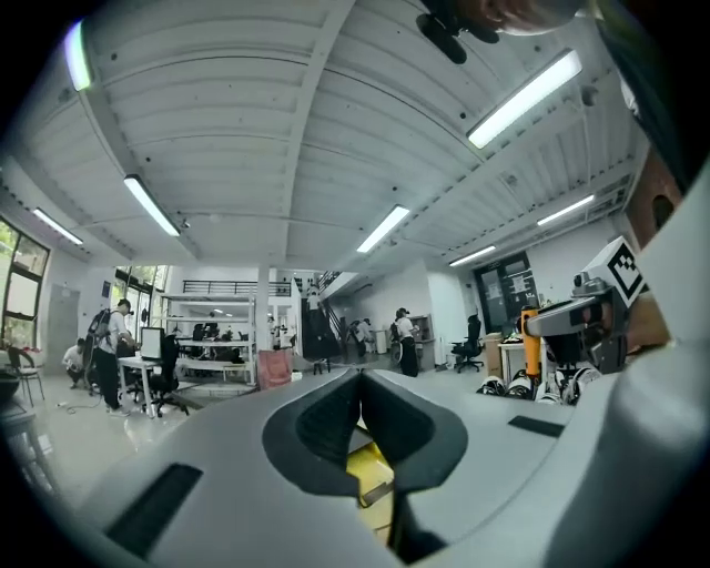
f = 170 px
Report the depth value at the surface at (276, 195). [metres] 1.944
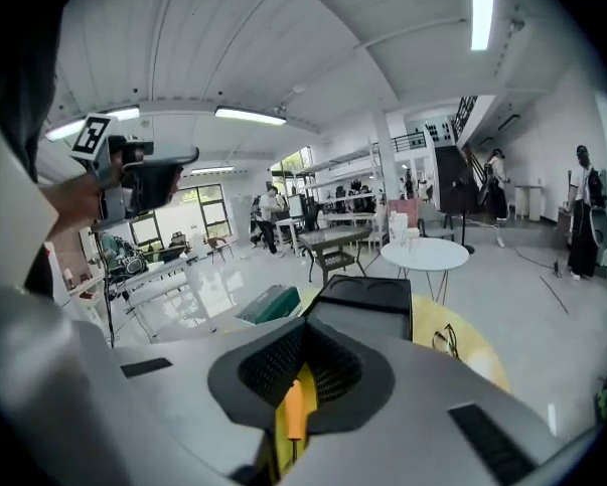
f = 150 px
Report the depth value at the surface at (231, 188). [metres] 5.449
